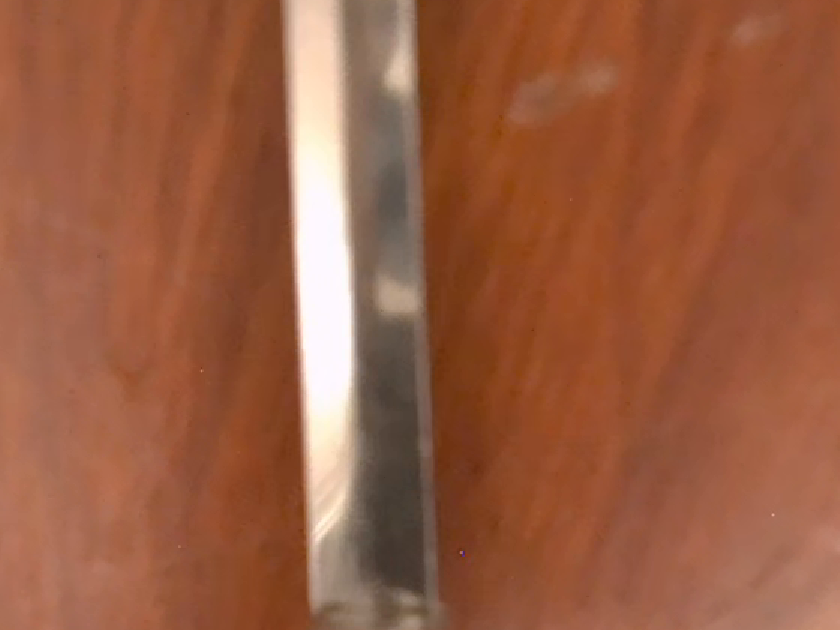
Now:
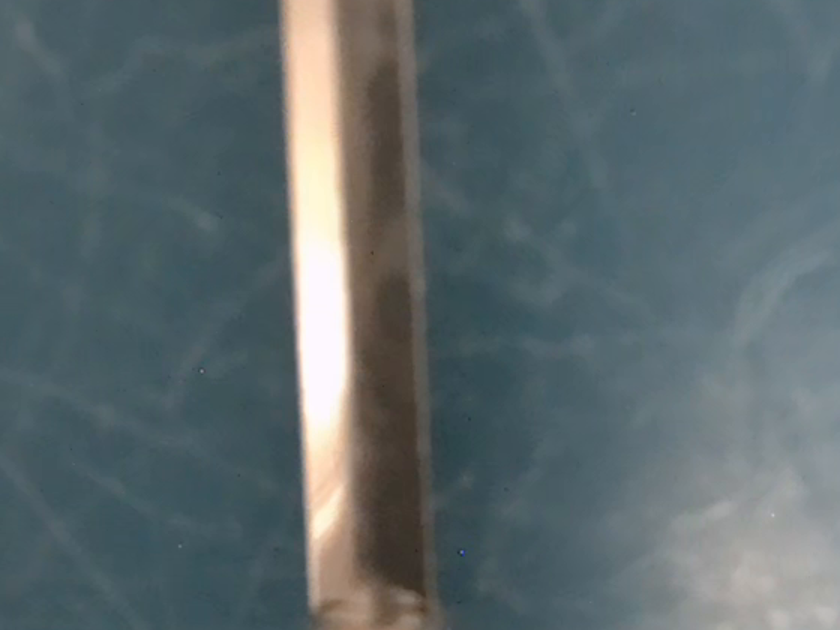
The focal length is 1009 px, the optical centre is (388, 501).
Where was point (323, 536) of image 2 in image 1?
moved
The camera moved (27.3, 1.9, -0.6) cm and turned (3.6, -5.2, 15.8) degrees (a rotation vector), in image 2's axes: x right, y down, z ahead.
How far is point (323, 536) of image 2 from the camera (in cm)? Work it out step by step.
Match in image 1: it moved, so can't triangulate
Depth ~ 6.4 cm
